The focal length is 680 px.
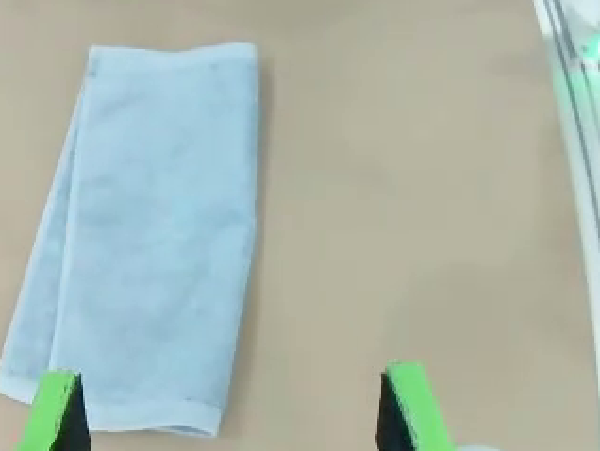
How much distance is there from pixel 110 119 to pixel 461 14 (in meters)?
0.38

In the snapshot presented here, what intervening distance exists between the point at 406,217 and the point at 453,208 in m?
0.04

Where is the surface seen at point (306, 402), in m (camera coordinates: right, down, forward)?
(0.006, 0.135, 0.510)

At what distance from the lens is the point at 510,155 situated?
625 millimetres

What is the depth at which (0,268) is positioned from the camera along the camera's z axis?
1.746ft

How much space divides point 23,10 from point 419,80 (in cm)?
41.5

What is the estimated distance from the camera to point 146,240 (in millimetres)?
551

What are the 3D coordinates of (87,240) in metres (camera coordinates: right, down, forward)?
(-0.175, 0.013, 0.546)

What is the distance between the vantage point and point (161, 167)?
0.58 metres

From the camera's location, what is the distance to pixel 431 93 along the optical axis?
0.65 metres

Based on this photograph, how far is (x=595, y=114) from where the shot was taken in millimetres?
837

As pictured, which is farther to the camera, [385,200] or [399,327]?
[385,200]

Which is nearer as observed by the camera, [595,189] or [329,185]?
[329,185]

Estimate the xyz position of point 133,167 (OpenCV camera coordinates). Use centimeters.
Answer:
(-14.5, -5.1, 58.1)

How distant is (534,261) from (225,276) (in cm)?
27.0

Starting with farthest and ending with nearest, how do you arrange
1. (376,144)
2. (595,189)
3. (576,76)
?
(576,76) → (595,189) → (376,144)

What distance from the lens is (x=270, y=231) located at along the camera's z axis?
0.57 m

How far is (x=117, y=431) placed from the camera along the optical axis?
485 mm

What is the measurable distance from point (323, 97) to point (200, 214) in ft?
0.55

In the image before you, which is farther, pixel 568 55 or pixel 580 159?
pixel 568 55

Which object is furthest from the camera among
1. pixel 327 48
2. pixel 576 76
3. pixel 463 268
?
pixel 576 76

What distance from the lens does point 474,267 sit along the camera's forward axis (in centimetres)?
57.3

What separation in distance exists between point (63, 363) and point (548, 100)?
51.9cm
